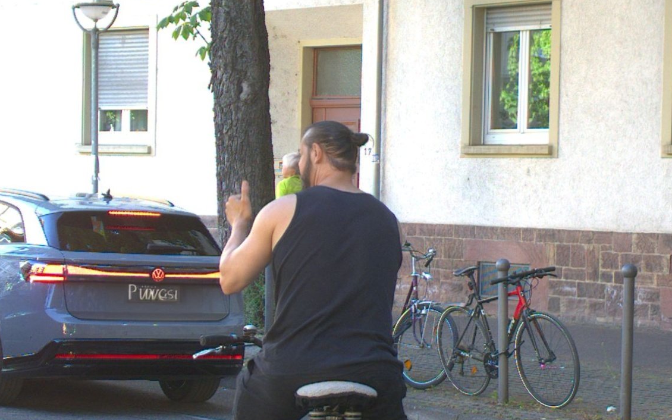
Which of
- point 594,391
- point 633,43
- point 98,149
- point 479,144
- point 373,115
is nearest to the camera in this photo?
point 594,391

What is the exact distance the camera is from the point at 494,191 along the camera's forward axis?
2254 cm

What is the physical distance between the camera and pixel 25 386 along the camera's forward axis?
46.4ft

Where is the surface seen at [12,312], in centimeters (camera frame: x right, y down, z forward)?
(-224, 70, 1410)

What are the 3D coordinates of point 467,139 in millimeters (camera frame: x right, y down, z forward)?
(1477, -787, 22859)

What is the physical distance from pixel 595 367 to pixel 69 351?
16.5ft

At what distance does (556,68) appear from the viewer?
2615 cm

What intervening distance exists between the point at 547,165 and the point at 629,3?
202 centimetres

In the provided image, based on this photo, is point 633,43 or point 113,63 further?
point 113,63

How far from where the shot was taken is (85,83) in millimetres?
27582

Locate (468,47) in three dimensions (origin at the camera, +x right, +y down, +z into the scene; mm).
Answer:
(1485, -1811, 22891)

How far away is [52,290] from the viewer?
13.8 metres

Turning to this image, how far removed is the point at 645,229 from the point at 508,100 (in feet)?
8.89

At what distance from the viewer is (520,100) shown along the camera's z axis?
22.9 m

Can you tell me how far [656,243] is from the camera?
20583 millimetres

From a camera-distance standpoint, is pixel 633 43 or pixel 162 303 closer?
pixel 162 303

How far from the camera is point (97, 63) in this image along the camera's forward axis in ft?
89.9

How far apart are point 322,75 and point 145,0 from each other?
2.85m

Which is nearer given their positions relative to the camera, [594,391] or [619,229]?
[594,391]

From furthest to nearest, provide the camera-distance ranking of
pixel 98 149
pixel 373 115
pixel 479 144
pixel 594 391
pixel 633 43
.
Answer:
1. pixel 98 149
2. pixel 373 115
3. pixel 479 144
4. pixel 633 43
5. pixel 594 391

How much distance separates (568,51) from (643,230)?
2.15 meters

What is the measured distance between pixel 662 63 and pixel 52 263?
8.71 meters

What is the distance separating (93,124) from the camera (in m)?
27.4
